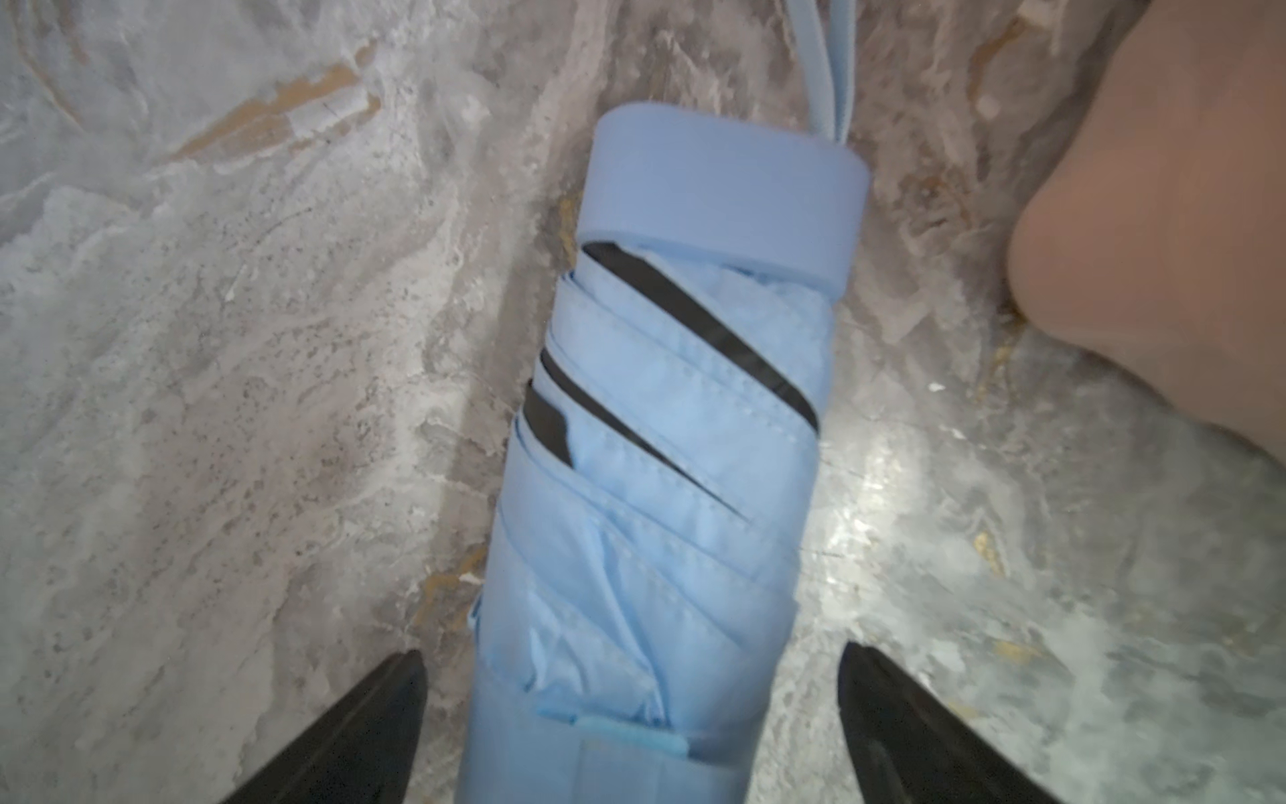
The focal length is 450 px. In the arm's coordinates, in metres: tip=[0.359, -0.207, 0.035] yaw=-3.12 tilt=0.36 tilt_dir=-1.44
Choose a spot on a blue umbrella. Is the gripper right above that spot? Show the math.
Blue umbrella: pixel (636, 610)
Going straight down, the gripper lands at: (631, 666)
Offset right in the image ~ 0.001 m
Offset up in the image ~ 0.023 m
Image right, in the arm's axes = (cos(yaw), sin(yaw)) = (cos(-3.12), sin(-3.12)) = (-1.000, -0.022)
Image up, in the arm's axes = (-sin(yaw), cos(yaw)) = (0.022, -1.000)
Move = offset right * image right + offset up * image up = 0.001 * (-1.000, -0.022) + 0.023 * (0.022, -1.000) = (0.000, -0.023) m
Target = tip + move = (0.359, -0.207) + (0.000, -0.023) = (0.359, -0.230) m
Distance to move = sqrt(0.000**2 + (-0.023)**2) = 0.023 m
Lined up (within 0.02 m)? 0.023 >= 0.02, so no
